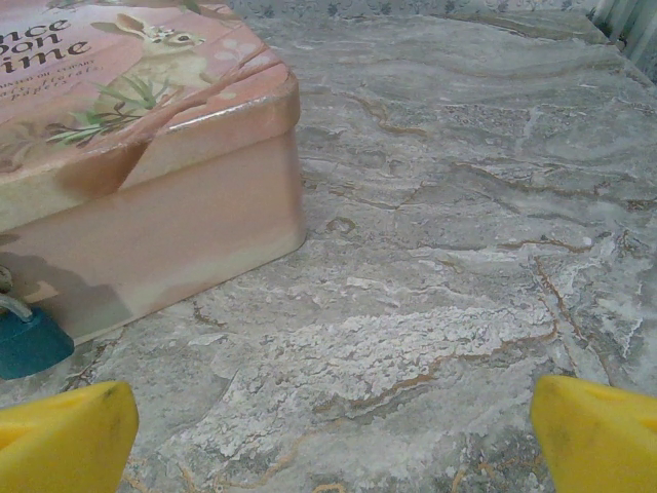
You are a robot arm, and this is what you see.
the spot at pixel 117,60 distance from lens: 15.0 centimeters
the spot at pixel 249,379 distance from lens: 15.9 centimeters
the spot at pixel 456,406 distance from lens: 15.1 centimeters
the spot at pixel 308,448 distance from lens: 14.3 centimeters
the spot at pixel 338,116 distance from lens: 27.2 centimeters
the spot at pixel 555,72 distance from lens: 30.4 centimeters
